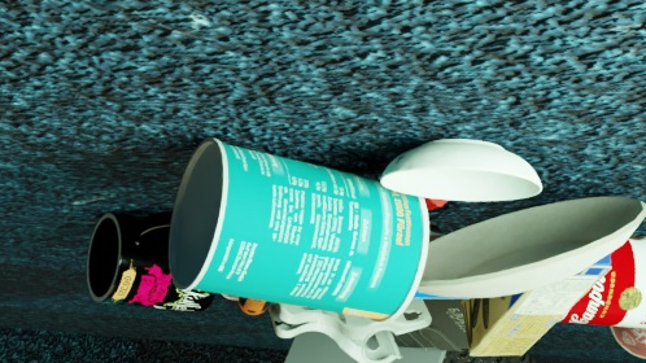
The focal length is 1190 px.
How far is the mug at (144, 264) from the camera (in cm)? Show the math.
Endpoints: (91, 295), (211, 295)
Actual span ≈ 11.1 cm
Apparent span = 211 - 91 = 120 px
Depth = focal length × actual span / apparent span = 1190 × 11.1 / 120 = 110.1 cm
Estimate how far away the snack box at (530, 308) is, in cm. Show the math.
Endpoints: (467, 314), (609, 268)
Actual span ≈ 12.9 cm
Apparent span = √((609 - 467)² + (314 - 268)²) = 149 px
Depth = focal length × actual span / apparent span = 1190 × 12.9 / 149 = 103.0 cm
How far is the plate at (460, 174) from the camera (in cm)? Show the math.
Endpoints: (379, 178), (538, 175)
Actual span ≈ 10.2 cm
Apparent span = √((538 - 379)² + (178 - 175)²) = 159 px
Depth = focal length × actual span / apparent span = 1190 × 10.2 / 159 = 76.3 cm
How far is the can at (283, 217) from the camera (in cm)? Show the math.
Endpoints: (173, 209), (422, 270)
Actual span ≈ 17.2 cm
Apparent span = √((422 - 173)² + (270 - 209)²) = 256 px
Depth = focal length × actual span / apparent span = 1190 × 17.2 / 256 = 80.0 cm
